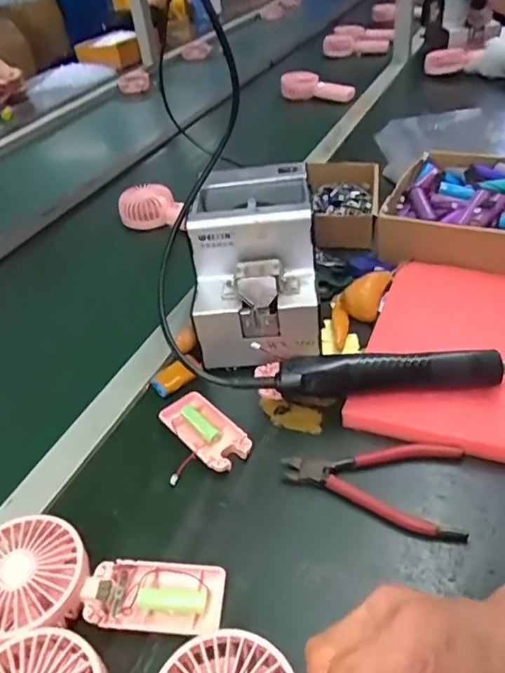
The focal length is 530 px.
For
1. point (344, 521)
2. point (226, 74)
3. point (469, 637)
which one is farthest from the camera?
point (226, 74)

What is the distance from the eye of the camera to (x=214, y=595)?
14.73 inches

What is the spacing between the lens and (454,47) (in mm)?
1084

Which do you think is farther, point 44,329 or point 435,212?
point 44,329

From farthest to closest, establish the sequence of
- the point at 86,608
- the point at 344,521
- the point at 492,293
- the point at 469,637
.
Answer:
1. the point at 492,293
2. the point at 344,521
3. the point at 86,608
4. the point at 469,637

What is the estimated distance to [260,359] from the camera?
55.0 centimetres

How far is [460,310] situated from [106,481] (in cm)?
44.6

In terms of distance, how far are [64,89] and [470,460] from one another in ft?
4.47

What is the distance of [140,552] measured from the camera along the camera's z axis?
1.409 feet

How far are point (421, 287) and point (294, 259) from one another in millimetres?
195

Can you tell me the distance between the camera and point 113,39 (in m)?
1.49

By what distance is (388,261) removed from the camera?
67.5 cm

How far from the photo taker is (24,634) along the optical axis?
0.34 meters

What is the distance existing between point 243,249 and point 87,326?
37.0 cm

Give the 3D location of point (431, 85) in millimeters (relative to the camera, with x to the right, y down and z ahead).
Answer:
(401, -565, 1201)

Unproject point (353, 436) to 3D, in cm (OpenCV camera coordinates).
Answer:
(9.1, 9.0, 48.3)

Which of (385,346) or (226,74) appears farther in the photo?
(226,74)

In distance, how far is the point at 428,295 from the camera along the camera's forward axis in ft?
2.12

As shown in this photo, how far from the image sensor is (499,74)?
3.613ft

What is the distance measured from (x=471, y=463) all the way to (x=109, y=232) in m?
0.62

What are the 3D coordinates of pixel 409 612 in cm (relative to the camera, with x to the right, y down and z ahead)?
(7.8, 13.8, 26.7)

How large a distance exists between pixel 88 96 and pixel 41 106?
0.13 m
